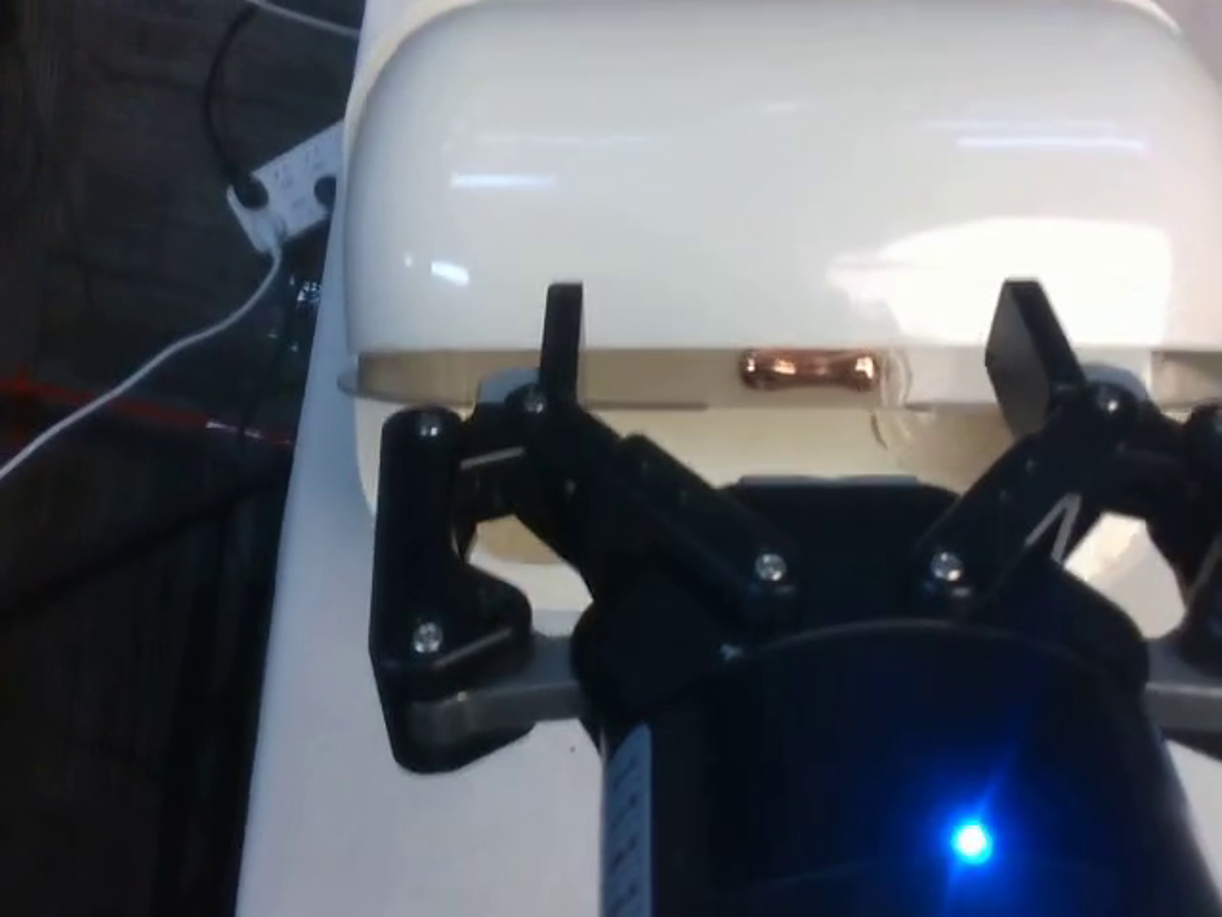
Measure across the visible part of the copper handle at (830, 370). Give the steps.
True size ≈ 4.3 cm
Edges: (739, 370), (881, 370)
Size in pixels = 881 - 739 = 142 px
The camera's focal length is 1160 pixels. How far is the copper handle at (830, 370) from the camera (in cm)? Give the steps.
Distance from the camera = focal length × true size / size in pixels = 1160 × 4.3 / 142 = 35.1 cm
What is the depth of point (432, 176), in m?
0.368
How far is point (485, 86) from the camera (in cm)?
37.0
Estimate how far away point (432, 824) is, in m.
0.680
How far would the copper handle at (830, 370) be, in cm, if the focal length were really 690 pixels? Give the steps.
Distance from the camera = focal length × true size / size in pixels = 690 × 4.3 / 142 = 20.9 cm
